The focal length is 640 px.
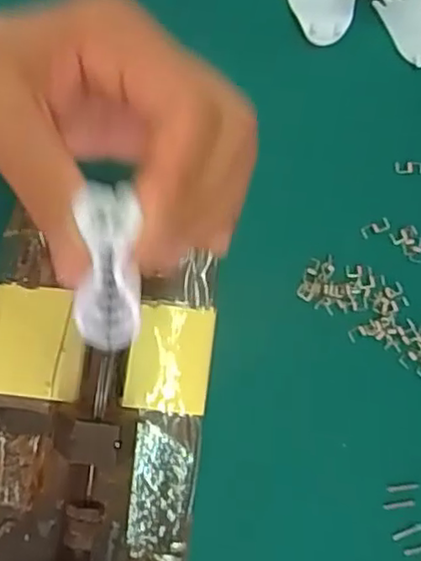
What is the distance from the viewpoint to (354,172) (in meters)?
0.35

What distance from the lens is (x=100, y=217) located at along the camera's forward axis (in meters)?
0.18

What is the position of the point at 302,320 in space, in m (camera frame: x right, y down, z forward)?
(0.047, 0.020, 0.340)

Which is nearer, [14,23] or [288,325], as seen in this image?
[14,23]

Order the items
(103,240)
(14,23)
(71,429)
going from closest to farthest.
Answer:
(103,240)
(14,23)
(71,429)

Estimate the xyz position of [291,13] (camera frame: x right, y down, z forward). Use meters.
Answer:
(0.045, -0.147, 0.343)

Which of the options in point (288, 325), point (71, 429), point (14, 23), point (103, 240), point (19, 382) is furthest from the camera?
point (288, 325)

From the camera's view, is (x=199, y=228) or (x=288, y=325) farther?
(x=288, y=325)

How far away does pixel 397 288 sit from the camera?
34.6cm

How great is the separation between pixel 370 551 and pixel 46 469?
16.3 cm

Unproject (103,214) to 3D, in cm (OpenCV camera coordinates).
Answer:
(-3.0, -1.9, 17.8)

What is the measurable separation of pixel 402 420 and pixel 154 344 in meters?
0.13

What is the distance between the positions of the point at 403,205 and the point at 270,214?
0.07m

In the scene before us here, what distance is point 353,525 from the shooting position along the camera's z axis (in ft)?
1.11

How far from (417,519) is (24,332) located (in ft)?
0.70

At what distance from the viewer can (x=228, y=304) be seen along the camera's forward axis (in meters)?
0.33

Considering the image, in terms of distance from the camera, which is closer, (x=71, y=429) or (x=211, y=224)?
(x=211, y=224)

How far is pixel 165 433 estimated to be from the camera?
1.045ft

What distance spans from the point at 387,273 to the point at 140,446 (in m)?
0.15

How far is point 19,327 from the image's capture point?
308mm

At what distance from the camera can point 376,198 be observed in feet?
1.14

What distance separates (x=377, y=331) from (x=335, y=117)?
11.6 cm

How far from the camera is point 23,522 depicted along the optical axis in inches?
12.08
